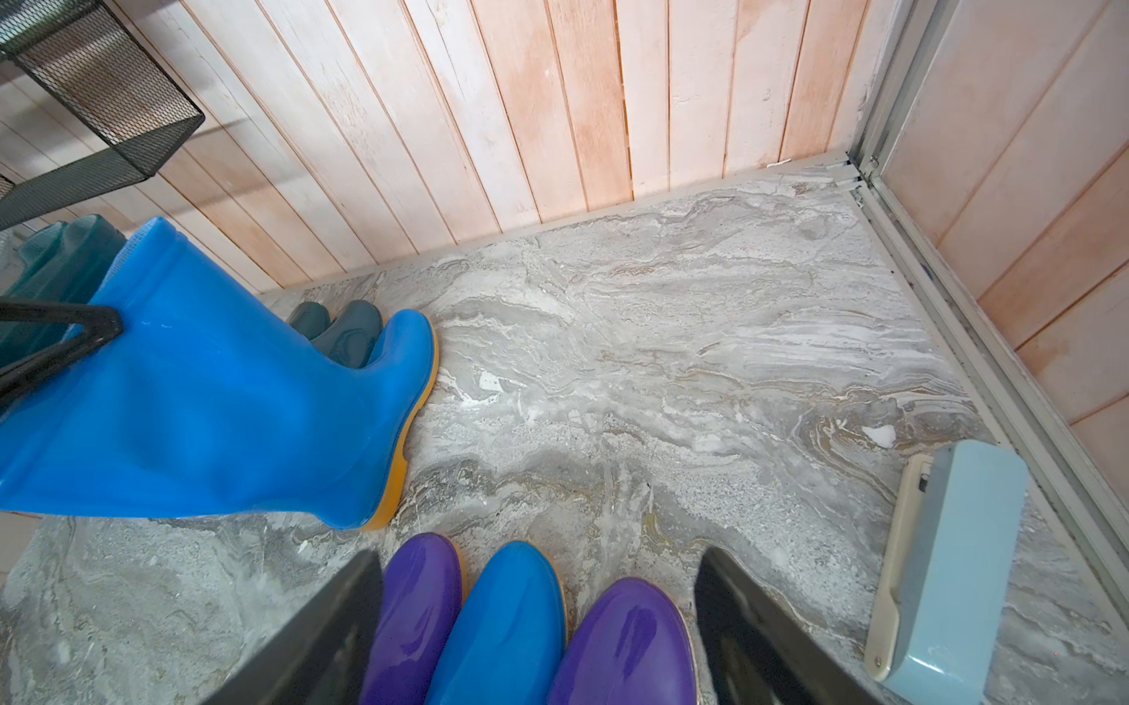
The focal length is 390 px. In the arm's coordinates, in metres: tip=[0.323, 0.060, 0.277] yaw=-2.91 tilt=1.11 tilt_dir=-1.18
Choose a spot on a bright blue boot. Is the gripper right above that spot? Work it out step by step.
Bright blue boot: at (206, 417)
Going straight down, the gripper lands at: (642, 622)
Error right in the picture ≈ -0.231 m
Error up in the picture ≈ 0.092 m
Picture right, in the arm's axes = (cos(yaw), sin(yaw)) = (cos(-2.91), sin(-2.91)) = (-0.973, -0.230)
Picture up, in the arm's axes = (-sin(yaw), cos(yaw)) = (0.230, -0.973)
Move = error right * picture right + error up * picture up = -0.231 * (-0.973, -0.230) + 0.092 * (0.230, -0.973) = (0.246, -0.036) m
Goal = tip + move = (0.323, 0.060) + (0.246, -0.036) = (0.569, 0.024) m
Distance to move = sqrt(0.246^2 + (-0.036)^2) = 0.249 m
Lined up (within 0.02 m)? 0.249 >= 0.02, so no
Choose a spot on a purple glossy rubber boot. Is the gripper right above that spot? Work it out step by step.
Purple glossy rubber boot: at (629, 657)
Going straight down, the gripper lands at: (642, 622)
Error right in the picture ≈ -0.011 m
Error up in the picture ≈ -0.018 m
Picture right, in the arm's axes = (cos(yaw), sin(yaw)) = (cos(-2.91), sin(-2.91)) = (-0.973, -0.230)
Picture up, in the arm's axes = (-sin(yaw), cos(yaw)) = (0.230, -0.973)
Move = error right * picture right + error up * picture up = -0.011 * (-0.973, -0.230) + (-0.018) * (0.230, -0.973) = (0.007, 0.020) m
Goal = tip + move = (0.323, 0.060) + (0.007, 0.020) = (0.330, 0.080) m
Distance to move = sqrt(0.007^2 + 0.020^2) = 0.021 m
Lined up (within 0.02 m)? 0.021 >= 0.02, so no
